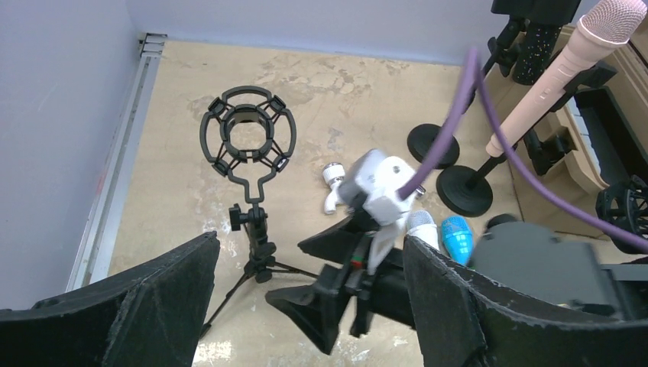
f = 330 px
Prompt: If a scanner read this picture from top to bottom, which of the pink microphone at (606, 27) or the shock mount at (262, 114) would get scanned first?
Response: the pink microphone

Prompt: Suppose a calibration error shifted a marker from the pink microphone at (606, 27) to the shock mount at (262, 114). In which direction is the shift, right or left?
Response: left

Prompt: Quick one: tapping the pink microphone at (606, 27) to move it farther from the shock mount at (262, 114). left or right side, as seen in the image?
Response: left

